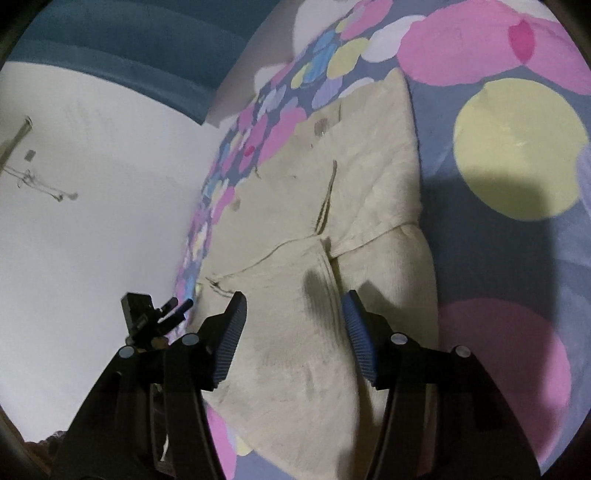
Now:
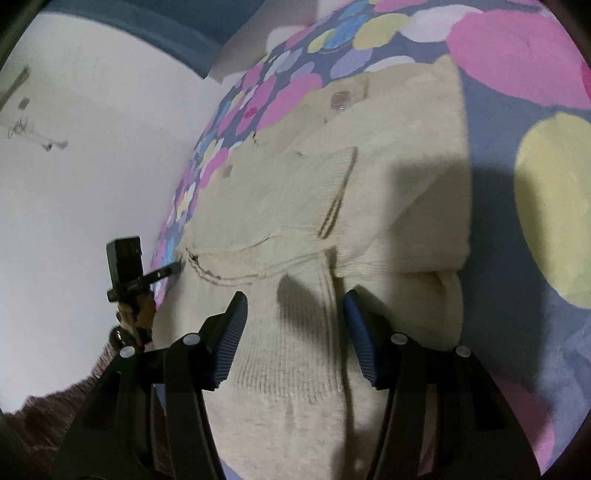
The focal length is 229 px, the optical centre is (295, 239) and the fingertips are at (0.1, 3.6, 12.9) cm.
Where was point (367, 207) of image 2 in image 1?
[348, 203]
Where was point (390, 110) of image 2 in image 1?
[358, 128]
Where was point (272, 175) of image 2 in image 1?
[275, 199]
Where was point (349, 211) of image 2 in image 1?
[335, 208]
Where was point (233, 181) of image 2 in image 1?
[243, 211]
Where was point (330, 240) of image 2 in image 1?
[324, 233]
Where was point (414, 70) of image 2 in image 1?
[372, 88]
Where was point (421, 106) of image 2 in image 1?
[378, 116]
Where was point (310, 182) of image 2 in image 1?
[305, 195]
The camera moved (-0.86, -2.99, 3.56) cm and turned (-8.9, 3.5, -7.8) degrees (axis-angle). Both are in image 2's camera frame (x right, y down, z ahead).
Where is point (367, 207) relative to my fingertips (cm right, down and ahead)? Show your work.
Same point in image 1: (348, 203)
Lens distortion: small
With the camera's turn undone = (348, 203) rotated by (8.9, -3.5, 7.8) degrees = (342, 173)
Disparity in y = 173 - 207 = -34 px
Pixels from centre = 173 - 239 = -66 px
Depth = (focal length * move down - pixels from centre * move ahead) / disparity = (229 * (-2.99) - (-66) * 3.56) / (-34) = (-684.71 - (-234.96)) / (-34) = -449.75 / (-34) = 13.2 cm
Right of the camera ~ 4.4 cm
Down from the camera ~ -1.9 cm
Offset = (right, down, depth) - fingertips = (4.4, -1.9, 13.2) - (0.1, 3.6, 12.9) = (4.3, -5.5, 0.3) cm
Between the fingers? no
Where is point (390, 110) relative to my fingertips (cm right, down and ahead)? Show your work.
Same point in image 1: (358, 128)
Lens distortion: too large to triangulate
Depth ~ 13.9 cm
Right of the camera ~ 7.0 cm
Down from the camera ~ -9.5 cm
Offset = (right, down, depth) - fingertips = (7.0, -9.5, 13.9) - (0.1, 3.6, 12.9) = (6.9, -13.1, 1.0) cm
Between the fingers? no
